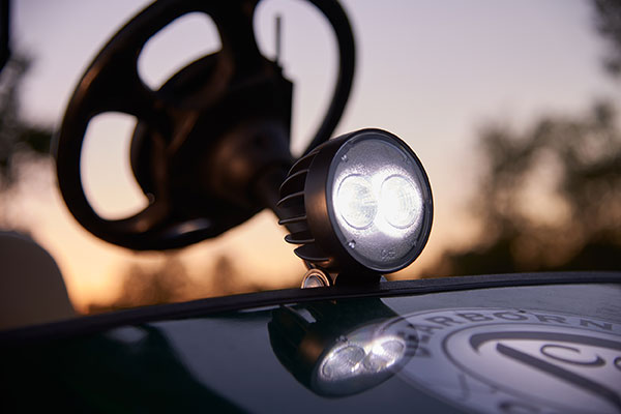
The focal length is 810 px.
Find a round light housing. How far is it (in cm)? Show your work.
Location: (358, 204)
Opposite edges: (281, 213), (431, 196)
Span in pixels = sqrt((431 - 281)^2 + (213 - 196)^2) = 151 px
Physical span: about 9.5 cm
Depth = focal length * physical span / span in pixels = 810 * 9.5 / 151 = 51.0 cm
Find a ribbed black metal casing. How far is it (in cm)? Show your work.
Location: (321, 216)
Opposite edges: (311, 151), (347, 272)
Span in pixels = sqrt((347 - 311)^2 + (272 - 151)^2) = 126 px
Physical span: about 7.9 cm
Depth = focal length * physical span / span in pixels = 810 * 7.9 / 126 = 50.8 cm
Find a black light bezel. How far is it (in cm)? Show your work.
Location: (326, 212)
Opposite edges: (330, 140), (381, 272)
Span in pixels = sqrt((381 - 330)^2 + (272 - 140)^2) = 142 px
Physical span: about 8.7 cm
Depth = focal length * physical span / span in pixels = 810 * 8.7 / 142 = 49.6 cm
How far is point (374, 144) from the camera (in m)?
0.511
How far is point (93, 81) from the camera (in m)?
0.632
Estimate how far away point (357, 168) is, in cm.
50.4
